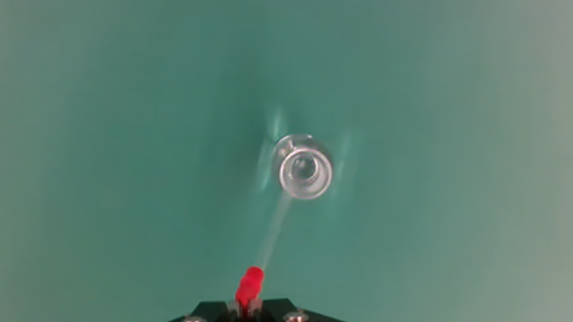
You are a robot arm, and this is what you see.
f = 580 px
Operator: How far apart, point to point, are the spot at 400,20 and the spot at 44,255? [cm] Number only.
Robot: 35.4
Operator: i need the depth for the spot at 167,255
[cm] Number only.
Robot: 49.1
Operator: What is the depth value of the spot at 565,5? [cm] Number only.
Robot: 47.9
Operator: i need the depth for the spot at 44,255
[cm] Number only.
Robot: 48.6
